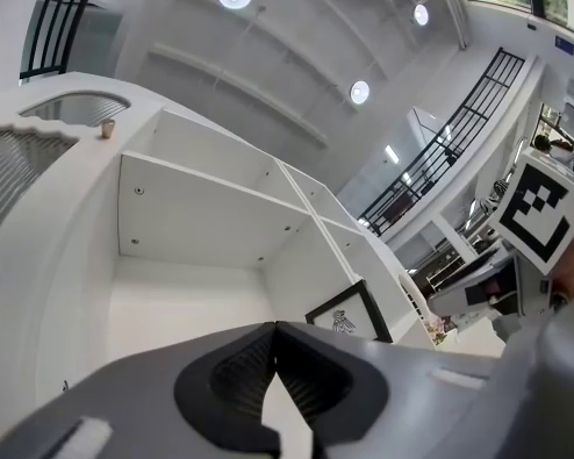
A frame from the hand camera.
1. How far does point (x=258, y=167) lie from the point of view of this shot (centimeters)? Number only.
59.8
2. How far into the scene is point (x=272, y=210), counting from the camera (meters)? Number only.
0.361
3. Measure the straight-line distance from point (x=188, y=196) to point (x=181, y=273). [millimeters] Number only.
200
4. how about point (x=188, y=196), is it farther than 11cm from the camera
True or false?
true
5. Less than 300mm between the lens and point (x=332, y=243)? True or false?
false
